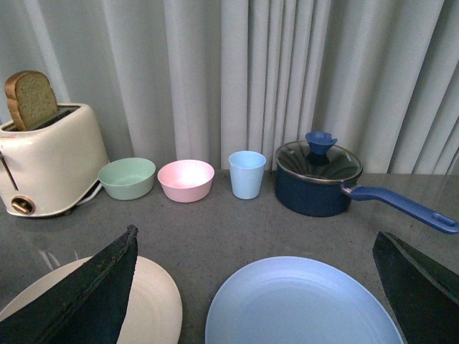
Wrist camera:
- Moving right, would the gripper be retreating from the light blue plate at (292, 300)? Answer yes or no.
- no
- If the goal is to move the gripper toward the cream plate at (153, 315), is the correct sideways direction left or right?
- left
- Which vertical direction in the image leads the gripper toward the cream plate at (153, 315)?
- down
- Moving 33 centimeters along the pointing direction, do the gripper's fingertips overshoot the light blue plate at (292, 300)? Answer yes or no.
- yes
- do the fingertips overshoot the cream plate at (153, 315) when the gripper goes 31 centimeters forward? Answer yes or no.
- yes
